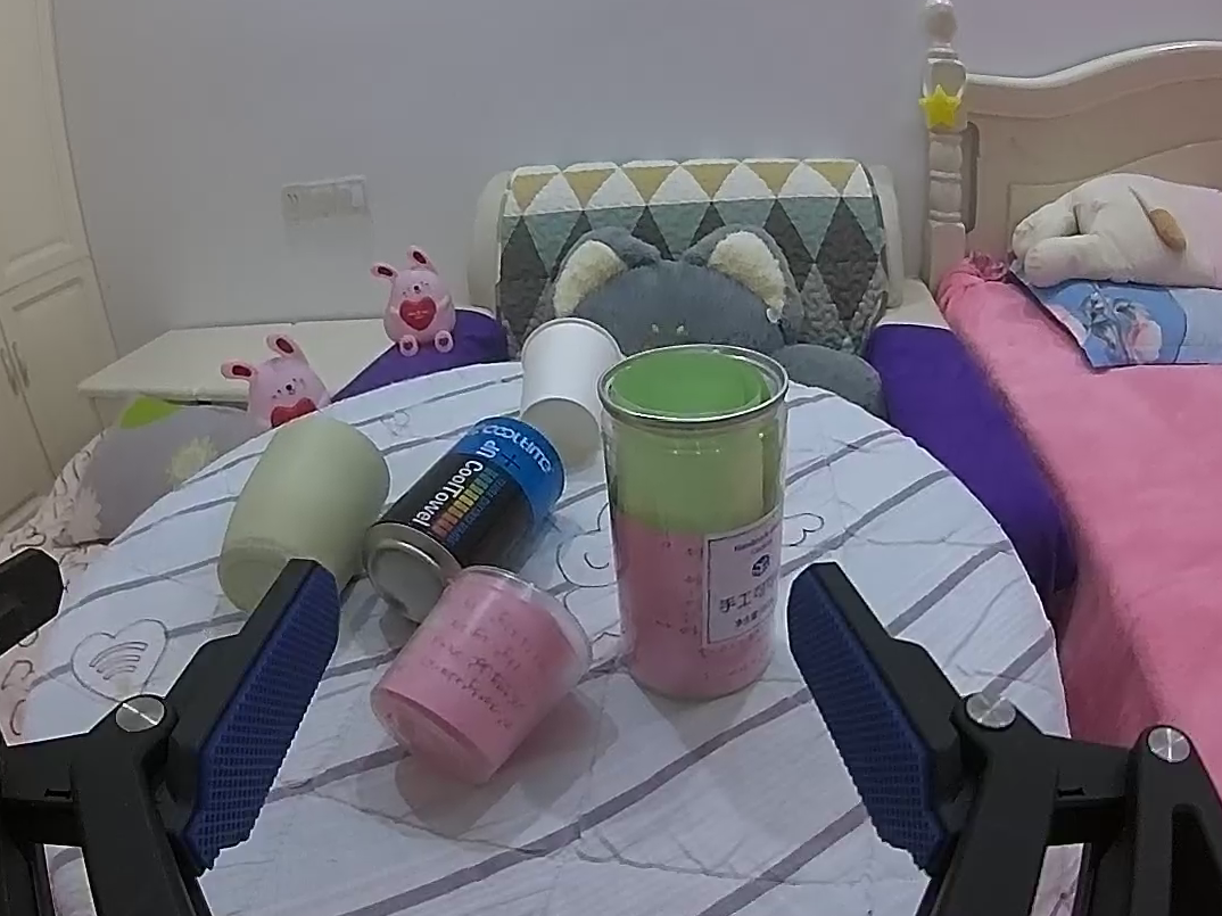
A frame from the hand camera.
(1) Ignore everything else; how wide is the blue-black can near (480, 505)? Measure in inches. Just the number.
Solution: 2.4
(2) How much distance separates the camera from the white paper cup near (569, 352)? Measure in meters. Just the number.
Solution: 0.475
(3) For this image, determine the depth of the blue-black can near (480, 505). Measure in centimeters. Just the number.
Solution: 32.8
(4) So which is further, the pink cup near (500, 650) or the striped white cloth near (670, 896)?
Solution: pink cup
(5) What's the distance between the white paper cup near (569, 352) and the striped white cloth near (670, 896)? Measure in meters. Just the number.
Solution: 0.349
